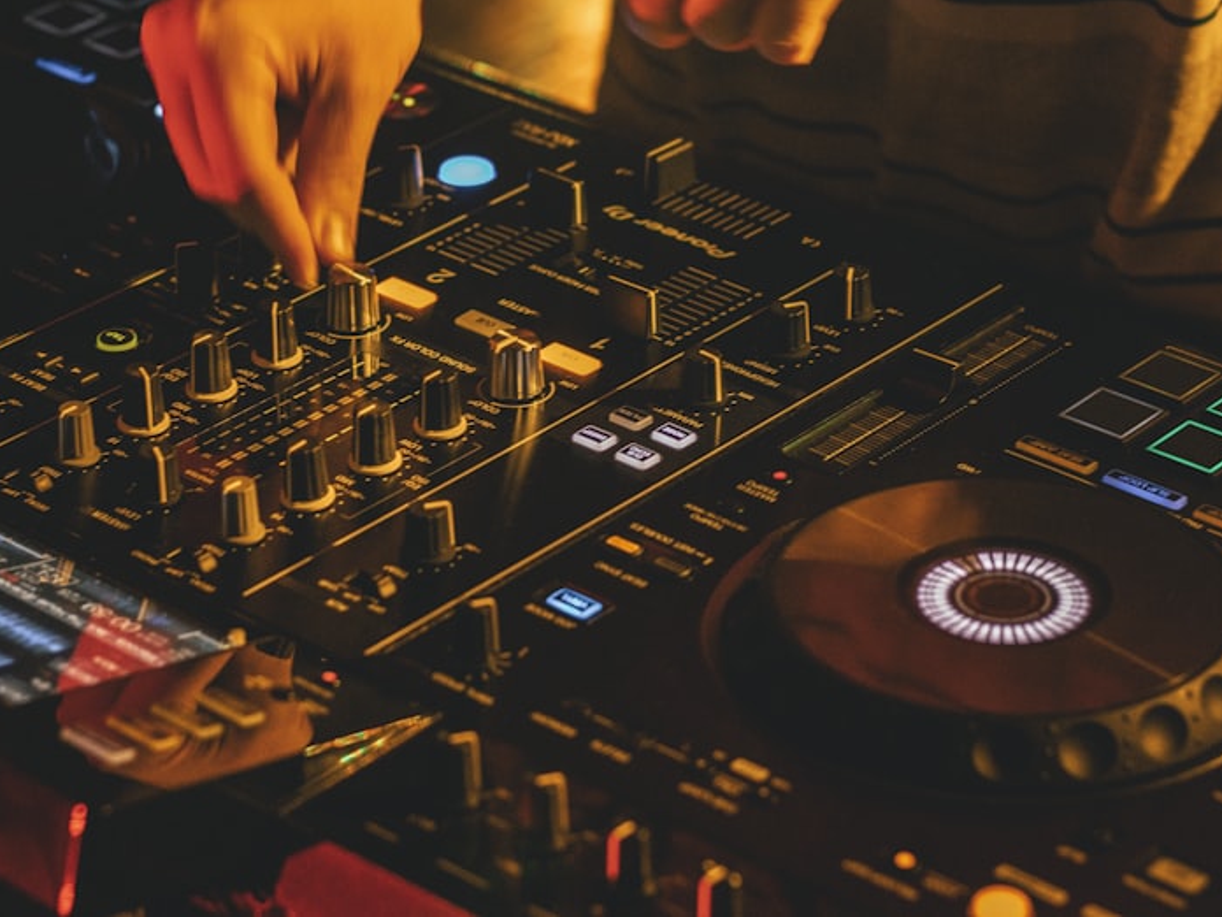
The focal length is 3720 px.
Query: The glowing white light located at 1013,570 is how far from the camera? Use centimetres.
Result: 98.4
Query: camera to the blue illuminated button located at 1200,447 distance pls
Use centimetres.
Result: 107.4
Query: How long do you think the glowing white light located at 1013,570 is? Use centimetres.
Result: 4.7
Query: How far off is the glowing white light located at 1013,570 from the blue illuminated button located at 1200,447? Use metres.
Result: 0.115
